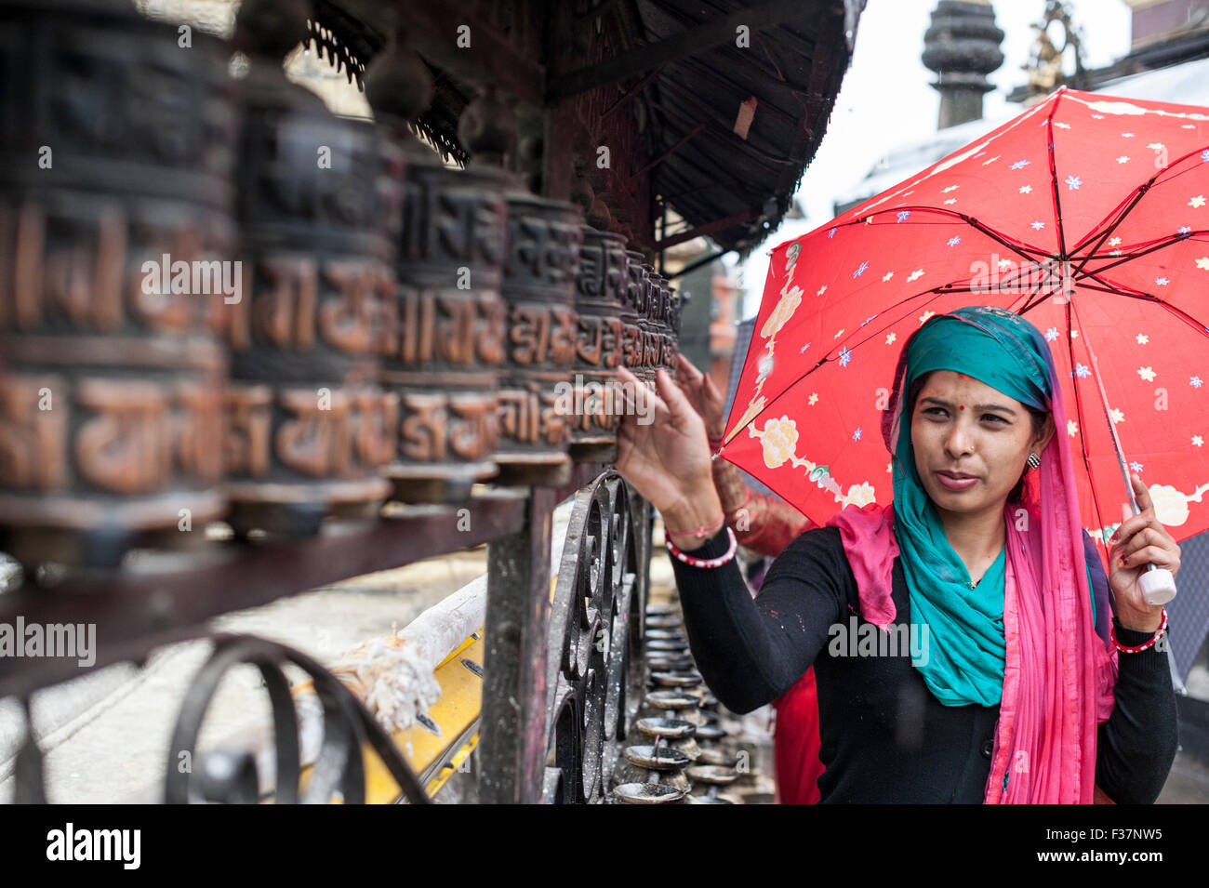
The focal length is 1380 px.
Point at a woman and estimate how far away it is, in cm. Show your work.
Pixel: (941, 591)
Endpoints: (627, 378), (1173, 746)
Size in the image = sqrt((1173 - 627)^2 + (746 - 378)^2) = 658 px
Real size: about 72.0 cm
Depth = focal length * real size / size in the image = 1380 * 72.0 / 658 = 151.0 cm
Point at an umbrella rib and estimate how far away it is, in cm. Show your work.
Pixel: (1081, 416)
Endpoints: (1069, 299), (1100, 539)
Size in the image = sqrt((1100 - 1069)^2 + (539 - 299)^2) = 242 px
Real size: about 32.9 cm
Depth = focal length * real size / size in the image = 1380 * 32.9 / 242 = 187.6 cm
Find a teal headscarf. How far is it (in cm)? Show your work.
Pixel: (918, 520)
Endpoints: (947, 705), (976, 306)
Size in the image = sqrt((976 - 947)^2 + (705 - 306)^2) = 400 px
Real size: about 44.2 cm
Depth = focal length * real size / size in the image = 1380 * 44.2 / 400 = 152.5 cm
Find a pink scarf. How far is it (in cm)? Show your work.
Pixel: (1034, 633)
Endpoints: (1052, 404), (1084, 800)
Size in the image = sqrt((1084 - 1052)^2 + (800 - 404)^2) = 397 px
Real size: about 43.7 cm
Depth = focal length * real size / size in the image = 1380 * 43.7 / 397 = 151.9 cm
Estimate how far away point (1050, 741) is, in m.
1.49
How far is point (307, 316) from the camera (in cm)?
84.2
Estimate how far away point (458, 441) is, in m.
0.94
